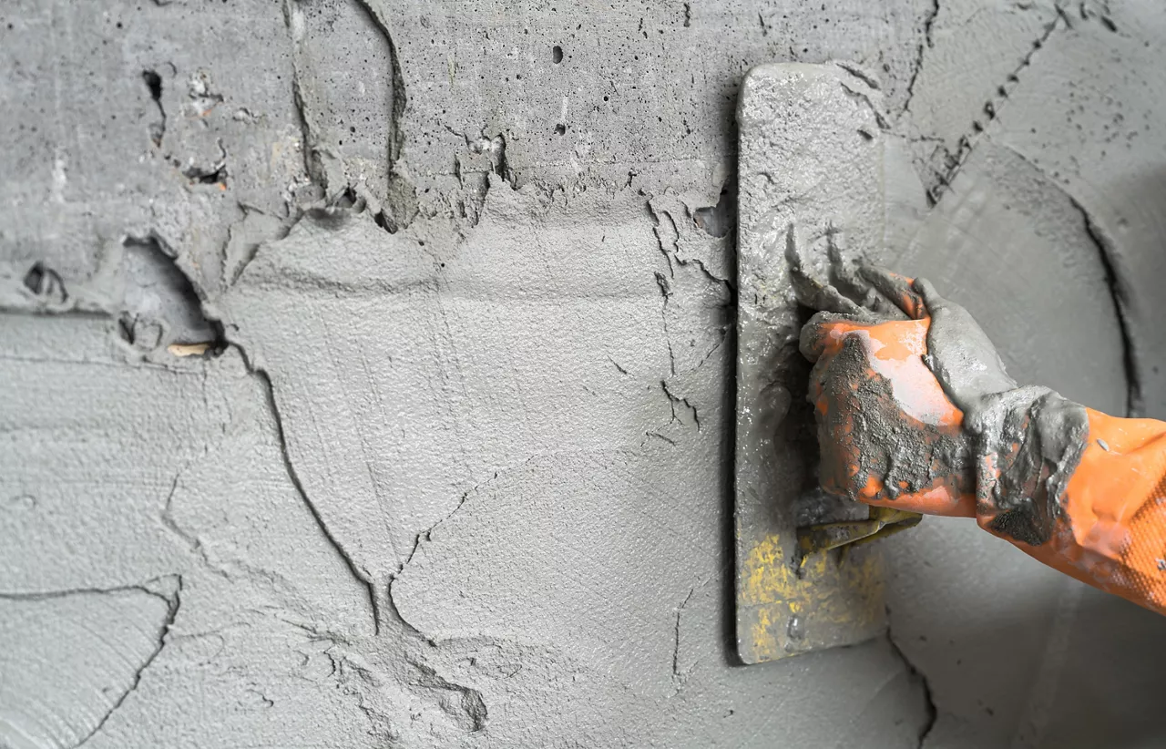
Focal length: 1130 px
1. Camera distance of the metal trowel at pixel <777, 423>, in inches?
The camera is 21.7 in from the metal trowel at pixel <777, 423>.
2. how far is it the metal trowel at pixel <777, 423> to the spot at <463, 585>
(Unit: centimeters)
My estimate is 17.0 cm.
